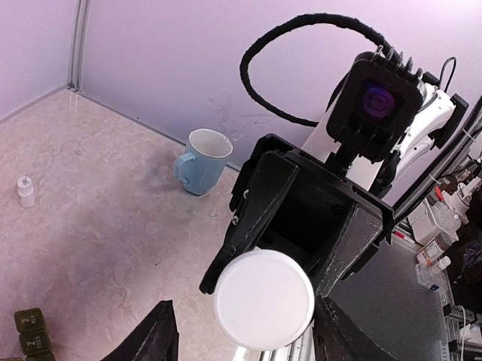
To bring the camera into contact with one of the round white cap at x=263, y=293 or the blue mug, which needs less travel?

The round white cap.

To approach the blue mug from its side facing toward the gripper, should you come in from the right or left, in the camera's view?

Right.

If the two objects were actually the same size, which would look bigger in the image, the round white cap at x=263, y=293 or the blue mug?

The round white cap.

